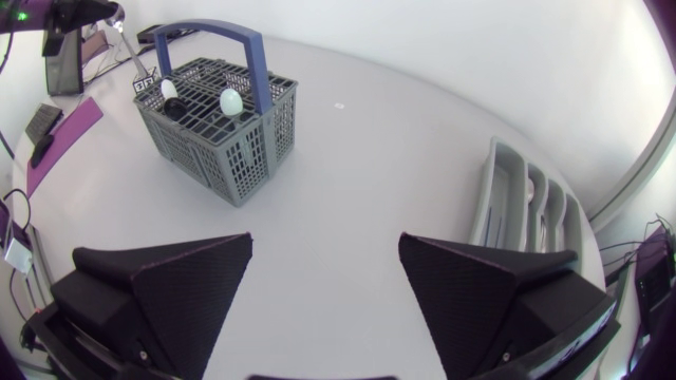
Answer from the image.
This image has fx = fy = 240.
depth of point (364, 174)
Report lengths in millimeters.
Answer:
363 millimeters or so.
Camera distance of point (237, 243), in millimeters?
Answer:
About 87 millimeters from the camera.
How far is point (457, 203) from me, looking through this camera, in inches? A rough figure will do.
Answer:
Maybe 14 inches.
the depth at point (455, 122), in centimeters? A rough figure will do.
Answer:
Close to 48 centimeters.
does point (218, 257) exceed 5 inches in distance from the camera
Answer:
No.
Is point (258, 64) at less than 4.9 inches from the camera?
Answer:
No.
